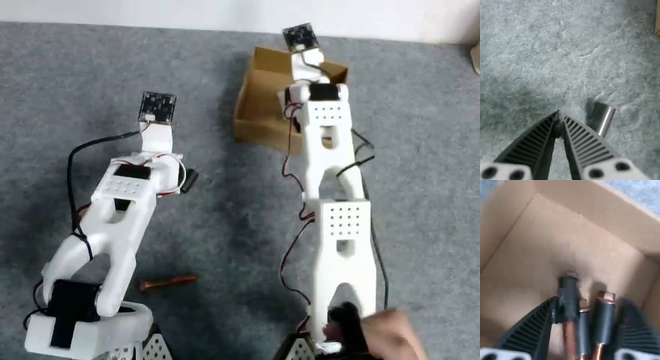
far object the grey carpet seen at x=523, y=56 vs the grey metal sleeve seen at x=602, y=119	The grey carpet.
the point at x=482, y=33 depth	16.7 cm.
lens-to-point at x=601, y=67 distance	16.0 cm.
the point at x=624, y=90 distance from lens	15.7 cm.
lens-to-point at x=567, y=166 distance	15.1 cm.
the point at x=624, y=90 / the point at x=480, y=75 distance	13.7 cm.
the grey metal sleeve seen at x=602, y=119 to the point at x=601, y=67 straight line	5.0 cm.
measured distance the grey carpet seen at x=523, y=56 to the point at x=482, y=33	4.8 cm.
